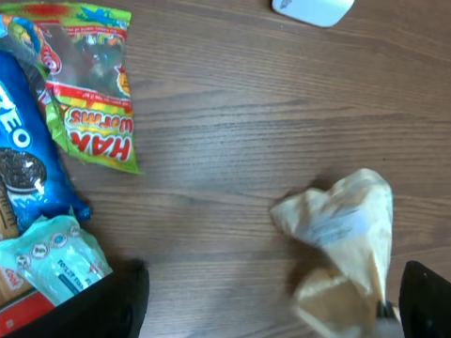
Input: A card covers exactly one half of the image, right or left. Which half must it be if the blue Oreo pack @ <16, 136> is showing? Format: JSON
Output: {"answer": "right"}
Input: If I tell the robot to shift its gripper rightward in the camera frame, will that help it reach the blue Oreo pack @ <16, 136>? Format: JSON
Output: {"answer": "no"}
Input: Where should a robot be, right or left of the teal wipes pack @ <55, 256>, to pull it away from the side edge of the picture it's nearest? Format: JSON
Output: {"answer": "right"}
